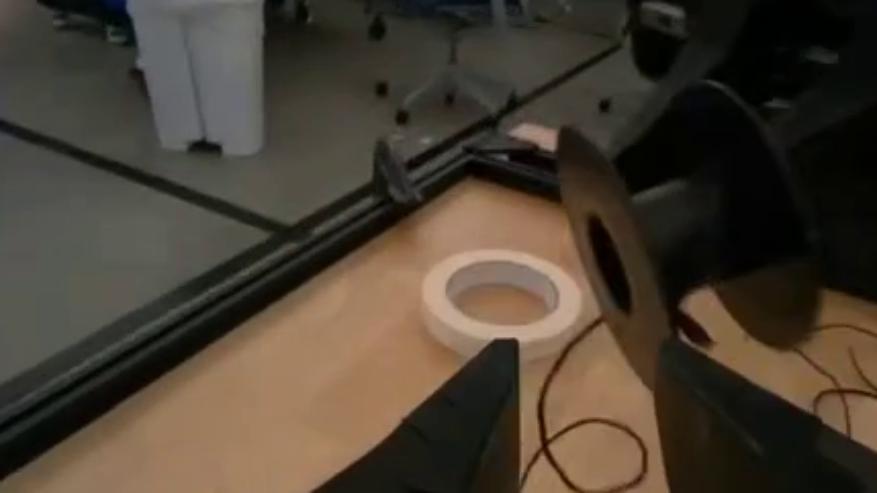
If the gripper were to line up with the spool at (694, 234), would it shift left or right? -> Right
how far do I still have to push forward to be even with the spool at (694, 234)
In metres, please. A rough figure will do. -> 0.04 meters
Point the gripper at the spool at (694, 234): going by the camera picture, up or down? -> Up
